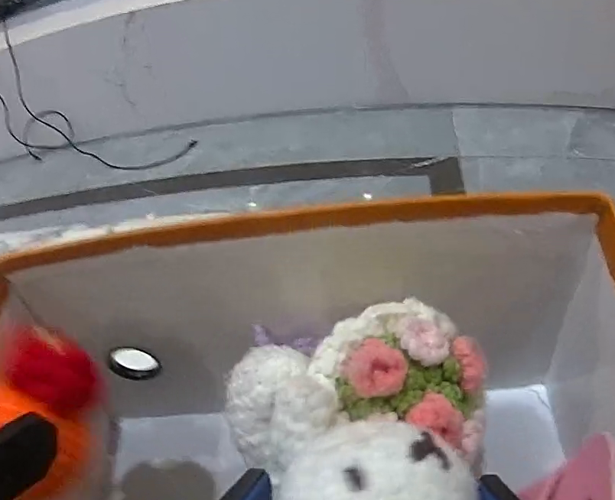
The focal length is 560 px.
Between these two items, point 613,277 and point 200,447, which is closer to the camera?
point 613,277

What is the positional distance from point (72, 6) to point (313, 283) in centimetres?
131.2

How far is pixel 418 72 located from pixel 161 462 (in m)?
1.043

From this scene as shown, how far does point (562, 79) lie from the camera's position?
1.092m

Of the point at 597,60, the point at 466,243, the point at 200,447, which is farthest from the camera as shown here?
the point at 597,60

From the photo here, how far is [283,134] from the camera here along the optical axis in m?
1.174

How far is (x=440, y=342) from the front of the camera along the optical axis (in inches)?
5.01

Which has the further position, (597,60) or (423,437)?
(597,60)

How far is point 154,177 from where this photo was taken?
1.144 metres

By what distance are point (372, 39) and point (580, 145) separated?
46.2 centimetres

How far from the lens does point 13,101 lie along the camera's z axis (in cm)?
121.5

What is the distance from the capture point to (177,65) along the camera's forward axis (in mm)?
1158

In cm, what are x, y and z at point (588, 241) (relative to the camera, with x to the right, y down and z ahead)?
(9.3, -0.5, 17.6)

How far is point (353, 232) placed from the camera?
7.02 inches

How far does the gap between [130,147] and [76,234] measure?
3.045 feet

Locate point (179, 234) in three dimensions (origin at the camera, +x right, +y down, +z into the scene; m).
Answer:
(-0.041, -0.006, 0.180)

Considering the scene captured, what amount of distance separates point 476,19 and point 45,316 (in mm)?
1049

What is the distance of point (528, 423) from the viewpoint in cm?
22.8

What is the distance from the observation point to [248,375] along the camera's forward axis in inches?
5.37

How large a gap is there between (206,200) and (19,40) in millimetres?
615

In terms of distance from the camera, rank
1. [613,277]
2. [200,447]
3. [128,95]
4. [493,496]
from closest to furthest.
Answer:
[493,496] < [613,277] < [200,447] < [128,95]

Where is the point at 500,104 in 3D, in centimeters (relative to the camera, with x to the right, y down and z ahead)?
(40.3, -32.5, 116.0)

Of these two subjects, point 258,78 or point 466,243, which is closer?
point 466,243
